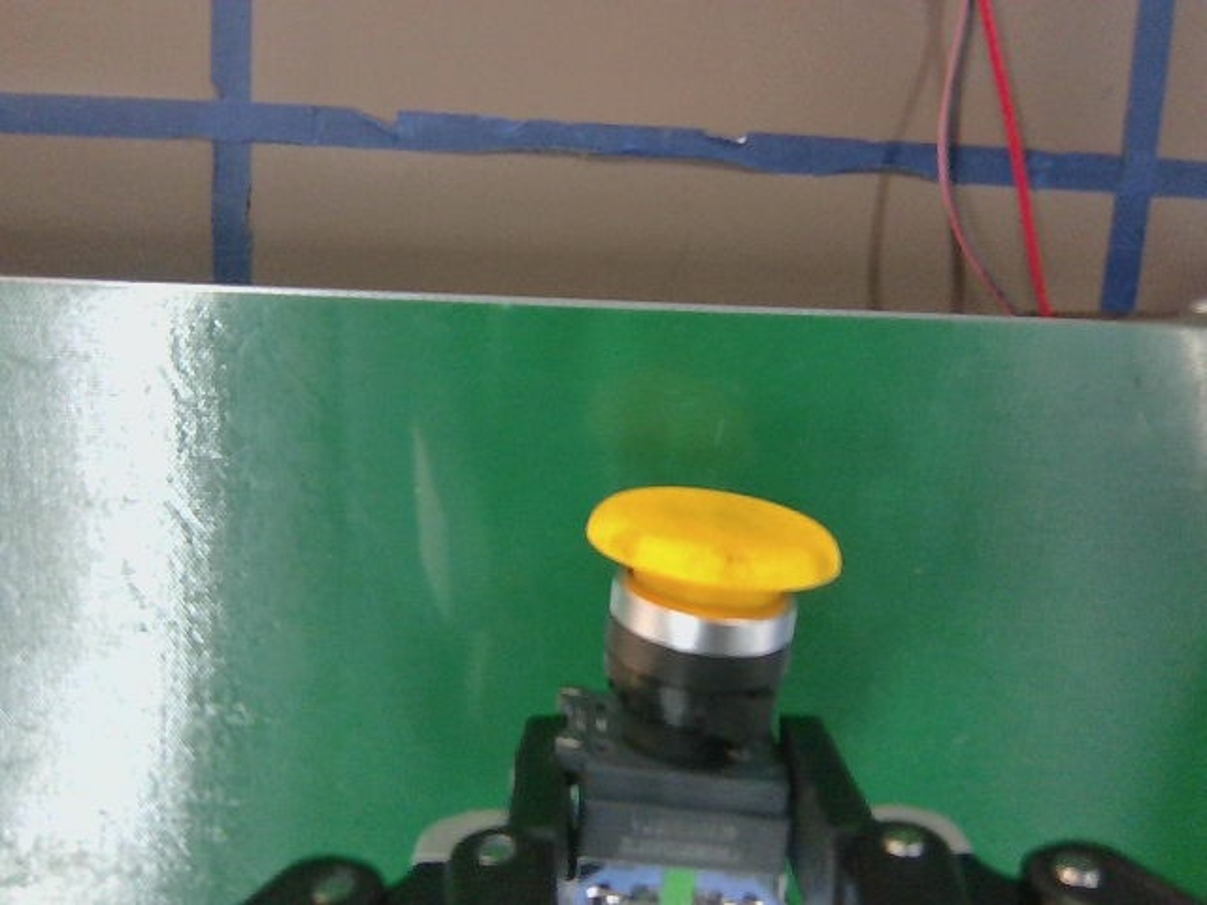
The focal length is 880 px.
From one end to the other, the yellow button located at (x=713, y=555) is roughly 0.042 meters.
